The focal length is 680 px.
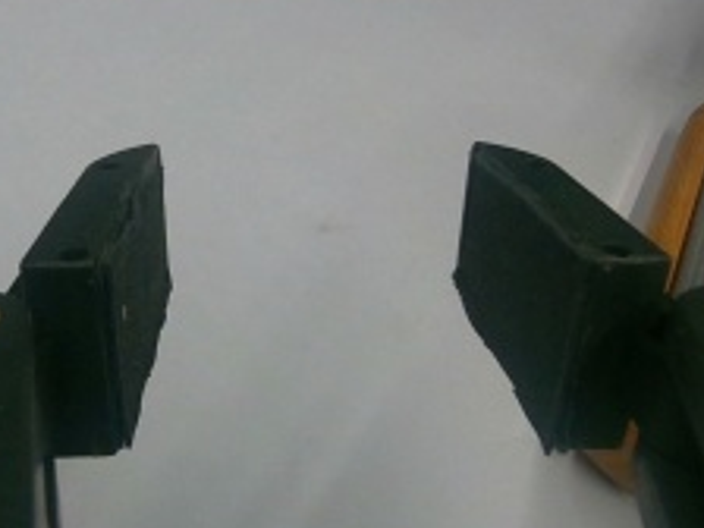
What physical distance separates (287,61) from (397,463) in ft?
0.564

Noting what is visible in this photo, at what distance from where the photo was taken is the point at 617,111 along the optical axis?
0.967 feet

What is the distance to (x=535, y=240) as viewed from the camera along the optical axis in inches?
3.58

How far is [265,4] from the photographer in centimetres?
30.2

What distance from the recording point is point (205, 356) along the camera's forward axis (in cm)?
17.8

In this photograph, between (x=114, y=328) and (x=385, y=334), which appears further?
(x=385, y=334)

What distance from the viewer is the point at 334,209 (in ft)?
0.734

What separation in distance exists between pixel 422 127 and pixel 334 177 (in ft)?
0.160

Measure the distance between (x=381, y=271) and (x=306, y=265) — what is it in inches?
0.91

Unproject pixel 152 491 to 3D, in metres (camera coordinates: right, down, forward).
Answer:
(-0.045, 0.052, 0.153)

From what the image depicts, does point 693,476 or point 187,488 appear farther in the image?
point 187,488

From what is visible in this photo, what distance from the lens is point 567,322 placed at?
0.084 m

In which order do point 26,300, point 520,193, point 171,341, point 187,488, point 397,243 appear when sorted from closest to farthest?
point 26,300 < point 520,193 < point 187,488 < point 171,341 < point 397,243

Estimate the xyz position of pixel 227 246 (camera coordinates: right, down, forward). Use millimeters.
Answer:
(-38, -5, 205)

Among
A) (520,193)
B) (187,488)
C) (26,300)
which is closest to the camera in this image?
(26,300)

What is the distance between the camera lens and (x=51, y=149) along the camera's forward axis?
216mm

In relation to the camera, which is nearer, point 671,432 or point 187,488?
point 671,432

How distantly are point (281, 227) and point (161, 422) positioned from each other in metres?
0.074

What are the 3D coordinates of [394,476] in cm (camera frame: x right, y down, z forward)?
(1.0, 5.1, 16.8)

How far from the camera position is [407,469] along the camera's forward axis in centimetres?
17.0

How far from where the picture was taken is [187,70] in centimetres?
25.8

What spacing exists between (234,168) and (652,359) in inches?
6.65

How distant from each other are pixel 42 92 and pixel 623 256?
218 mm
